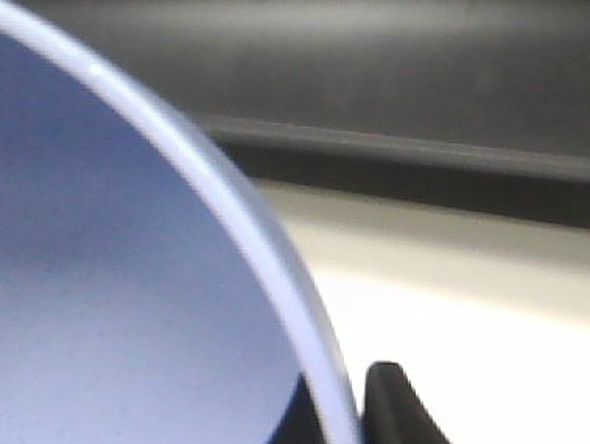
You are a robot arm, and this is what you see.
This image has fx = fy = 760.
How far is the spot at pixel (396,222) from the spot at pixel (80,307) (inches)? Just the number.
9.9

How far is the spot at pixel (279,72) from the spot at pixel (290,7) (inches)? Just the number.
1.2

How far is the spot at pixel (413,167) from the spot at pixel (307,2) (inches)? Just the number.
3.6

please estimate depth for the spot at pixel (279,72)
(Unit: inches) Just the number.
13.5

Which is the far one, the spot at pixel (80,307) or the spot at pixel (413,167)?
spot at pixel (413,167)

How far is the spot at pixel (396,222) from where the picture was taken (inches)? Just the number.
15.1

